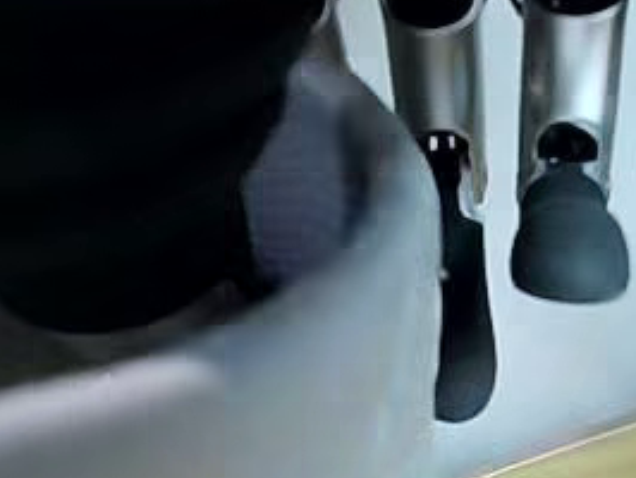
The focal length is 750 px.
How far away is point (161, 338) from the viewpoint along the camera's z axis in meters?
0.09

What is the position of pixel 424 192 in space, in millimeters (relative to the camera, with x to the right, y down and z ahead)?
(13, -6, 90)

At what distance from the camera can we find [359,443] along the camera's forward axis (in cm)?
8.9

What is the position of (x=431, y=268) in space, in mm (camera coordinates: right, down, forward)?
(14, 4, 91)

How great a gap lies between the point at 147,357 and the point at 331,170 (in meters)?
0.03

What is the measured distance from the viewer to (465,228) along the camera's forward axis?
0.12 metres

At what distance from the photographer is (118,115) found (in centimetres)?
6.1

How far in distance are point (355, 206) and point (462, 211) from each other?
0.132 ft

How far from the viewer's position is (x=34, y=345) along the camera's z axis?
0.09 meters

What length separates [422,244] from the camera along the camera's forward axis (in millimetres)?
89

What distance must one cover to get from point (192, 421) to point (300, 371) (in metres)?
0.01

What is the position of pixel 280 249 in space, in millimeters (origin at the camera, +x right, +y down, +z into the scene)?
(-4, 1, 86)

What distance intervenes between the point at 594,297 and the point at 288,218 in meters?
0.05

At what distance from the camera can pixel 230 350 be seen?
76 mm

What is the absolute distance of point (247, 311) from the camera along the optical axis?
0.08 meters

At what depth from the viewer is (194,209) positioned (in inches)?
2.91
